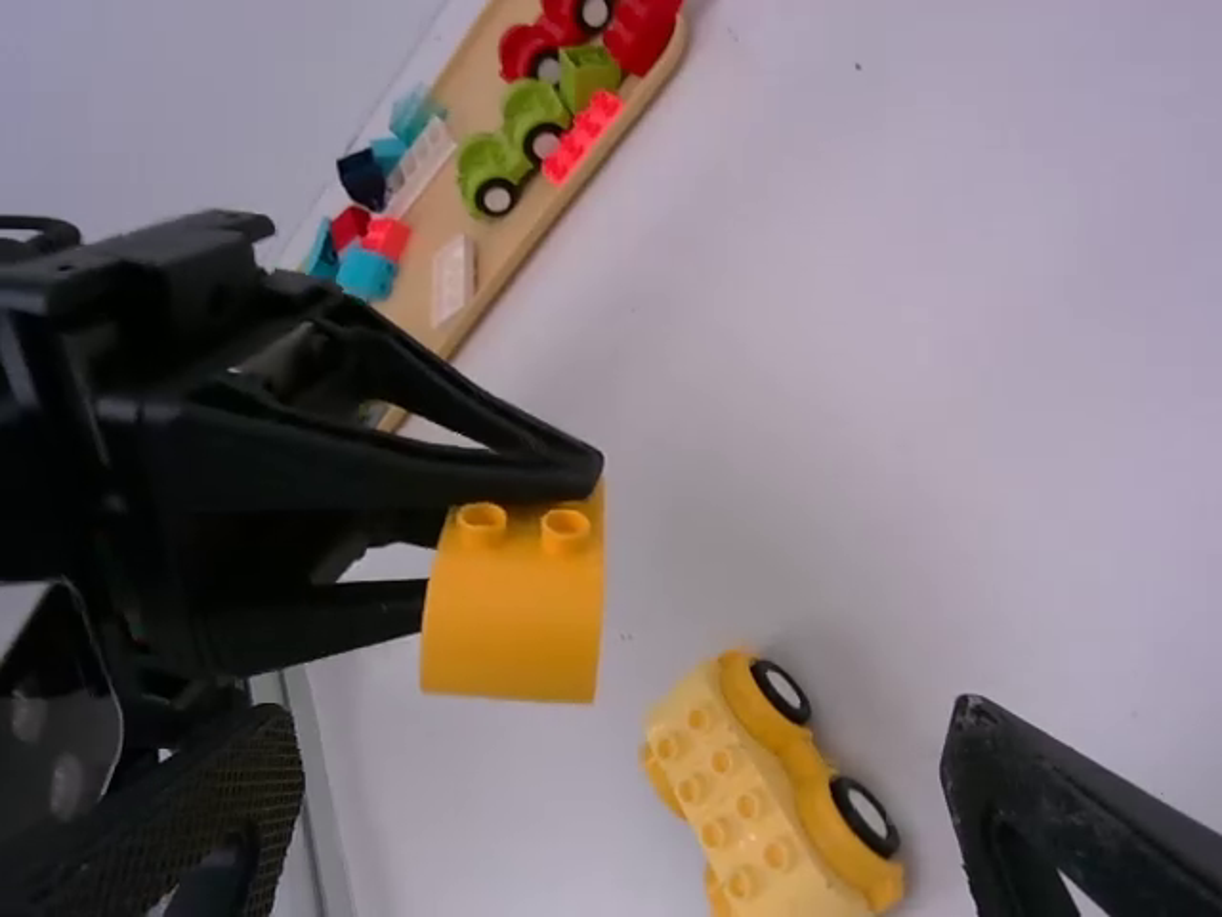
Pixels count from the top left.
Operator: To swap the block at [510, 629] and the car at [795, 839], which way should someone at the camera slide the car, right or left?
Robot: left
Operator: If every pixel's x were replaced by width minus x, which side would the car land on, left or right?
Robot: left
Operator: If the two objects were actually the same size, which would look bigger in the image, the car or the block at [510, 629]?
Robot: the block
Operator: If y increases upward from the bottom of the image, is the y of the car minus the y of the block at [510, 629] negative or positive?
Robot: negative
